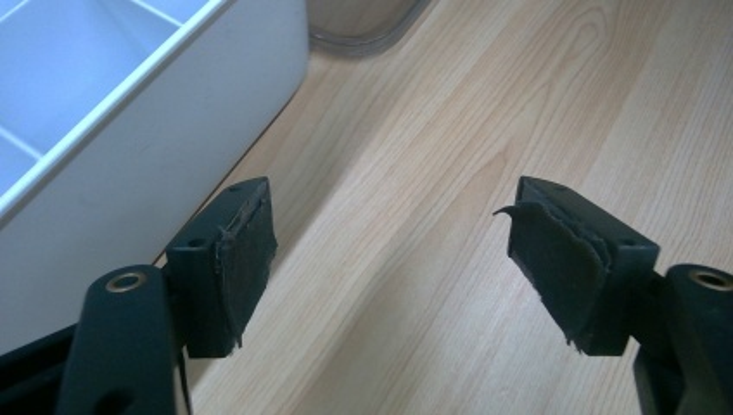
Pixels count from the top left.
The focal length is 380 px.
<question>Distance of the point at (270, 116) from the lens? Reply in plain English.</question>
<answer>The point at (270, 116) lies at roughly 0.175m from the camera.</answer>
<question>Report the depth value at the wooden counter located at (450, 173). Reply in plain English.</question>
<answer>From where the picture was taken, the wooden counter located at (450, 173) is about 0.179m away.</answer>
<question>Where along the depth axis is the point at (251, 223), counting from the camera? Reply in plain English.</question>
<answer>In camera coordinates, the point at (251, 223) has a depth of 0.086m.</answer>
